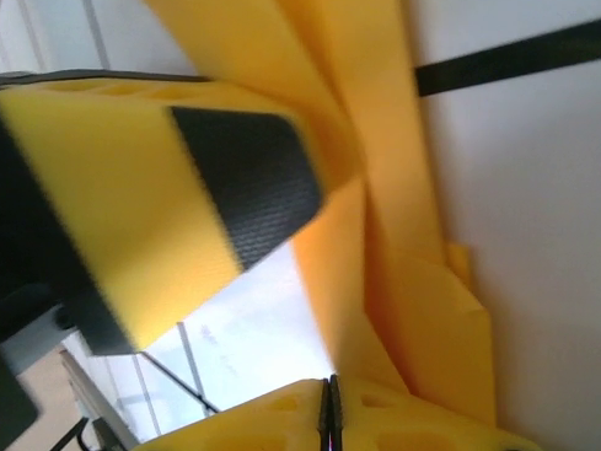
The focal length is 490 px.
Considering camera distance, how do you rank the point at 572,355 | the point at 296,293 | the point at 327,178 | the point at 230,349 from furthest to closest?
the point at 230,349 > the point at 296,293 > the point at 327,178 > the point at 572,355

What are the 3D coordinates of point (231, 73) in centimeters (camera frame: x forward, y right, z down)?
(9.1, -1.3, -2.8)

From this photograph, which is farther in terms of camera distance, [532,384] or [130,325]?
[130,325]

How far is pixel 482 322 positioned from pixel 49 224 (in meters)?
0.08

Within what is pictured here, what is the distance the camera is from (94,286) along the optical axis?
97 millimetres

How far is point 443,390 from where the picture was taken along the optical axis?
0.08 metres

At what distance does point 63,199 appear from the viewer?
8.9 cm

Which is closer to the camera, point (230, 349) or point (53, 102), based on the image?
point (53, 102)

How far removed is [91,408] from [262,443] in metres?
0.55

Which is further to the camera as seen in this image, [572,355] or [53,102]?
[53,102]

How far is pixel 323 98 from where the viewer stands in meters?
0.07

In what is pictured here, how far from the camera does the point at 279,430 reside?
0.07 m

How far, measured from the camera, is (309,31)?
0.07 metres

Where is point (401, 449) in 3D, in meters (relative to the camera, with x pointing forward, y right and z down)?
(0.070, 0.015, 0.033)

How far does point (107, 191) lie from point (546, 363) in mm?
73

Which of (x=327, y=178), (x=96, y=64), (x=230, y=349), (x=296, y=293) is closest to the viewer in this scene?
(x=327, y=178)

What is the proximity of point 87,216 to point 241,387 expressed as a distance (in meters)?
0.09

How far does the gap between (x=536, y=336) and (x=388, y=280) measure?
2.4 centimetres

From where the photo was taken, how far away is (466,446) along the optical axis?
6.3cm

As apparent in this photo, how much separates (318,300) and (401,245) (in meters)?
0.03

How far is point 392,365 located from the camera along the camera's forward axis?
0.08 meters

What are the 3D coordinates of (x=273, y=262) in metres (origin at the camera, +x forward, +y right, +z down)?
(0.115, -0.006, 0.009)

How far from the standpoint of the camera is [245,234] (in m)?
0.08
